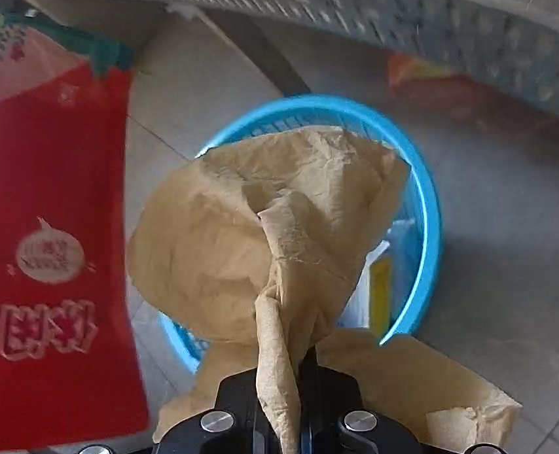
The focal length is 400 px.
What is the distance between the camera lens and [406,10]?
137 mm

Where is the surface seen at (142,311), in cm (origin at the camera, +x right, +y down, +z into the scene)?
(-24.1, 14.5, 66.7)

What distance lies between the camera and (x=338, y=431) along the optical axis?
0.076 m

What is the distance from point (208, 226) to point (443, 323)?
1.191ft

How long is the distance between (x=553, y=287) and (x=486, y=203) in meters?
0.125

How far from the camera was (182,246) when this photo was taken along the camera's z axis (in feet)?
0.445

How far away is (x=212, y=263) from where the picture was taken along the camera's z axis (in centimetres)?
13.0

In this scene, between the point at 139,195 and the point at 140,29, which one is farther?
the point at 140,29

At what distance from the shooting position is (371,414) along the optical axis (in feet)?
0.255

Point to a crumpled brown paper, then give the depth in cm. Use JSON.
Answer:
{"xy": [277, 234], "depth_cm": 10.9}

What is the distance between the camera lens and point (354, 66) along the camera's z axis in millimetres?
577

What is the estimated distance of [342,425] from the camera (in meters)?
0.076

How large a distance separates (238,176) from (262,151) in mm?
15

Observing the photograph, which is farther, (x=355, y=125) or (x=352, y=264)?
(x=355, y=125)

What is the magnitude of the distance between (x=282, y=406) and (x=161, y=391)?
0.593 metres

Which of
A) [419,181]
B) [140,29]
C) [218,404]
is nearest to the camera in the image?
[218,404]

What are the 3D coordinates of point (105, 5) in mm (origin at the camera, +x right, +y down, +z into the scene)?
(-426, -541, 805)

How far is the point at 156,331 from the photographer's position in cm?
63.4
